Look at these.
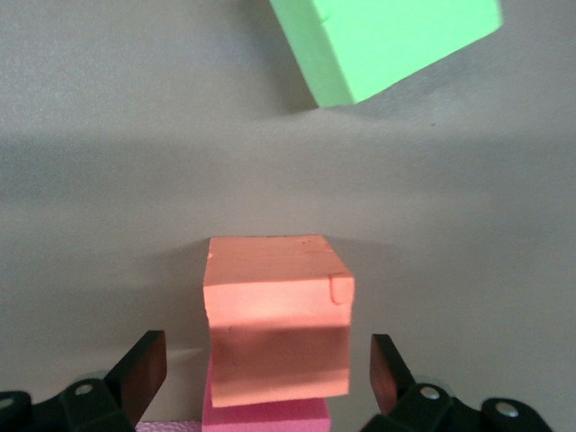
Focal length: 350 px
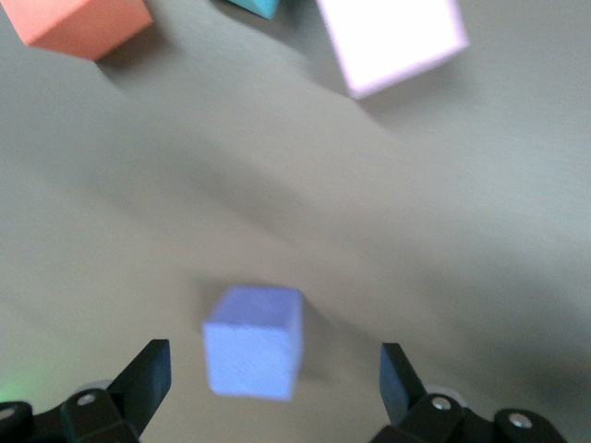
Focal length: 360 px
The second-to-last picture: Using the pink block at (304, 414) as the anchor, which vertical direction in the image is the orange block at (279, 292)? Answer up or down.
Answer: up
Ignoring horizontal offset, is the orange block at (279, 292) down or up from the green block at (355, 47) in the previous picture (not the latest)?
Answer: down
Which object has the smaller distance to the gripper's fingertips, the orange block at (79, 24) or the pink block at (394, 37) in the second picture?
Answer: the pink block
